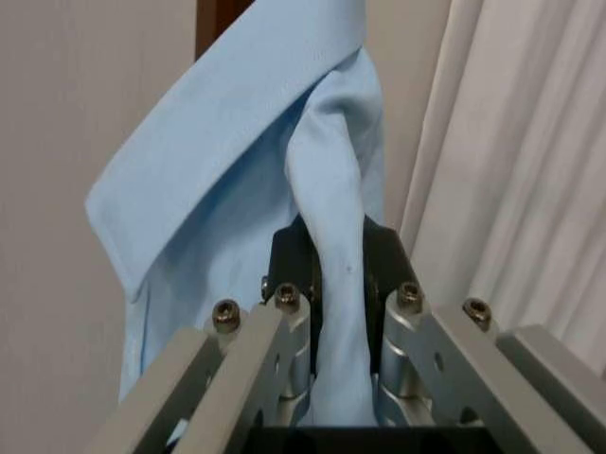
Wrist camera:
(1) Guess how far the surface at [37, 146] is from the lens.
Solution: Approx. 30.7 centimeters
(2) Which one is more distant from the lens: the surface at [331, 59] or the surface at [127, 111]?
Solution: The surface at [127, 111]
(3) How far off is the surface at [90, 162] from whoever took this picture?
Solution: Approx. 32.8 centimeters
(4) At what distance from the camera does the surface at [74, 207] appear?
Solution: Approx. 33.0 centimeters
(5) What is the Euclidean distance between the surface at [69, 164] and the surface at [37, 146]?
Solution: Approx. 2.9 centimeters
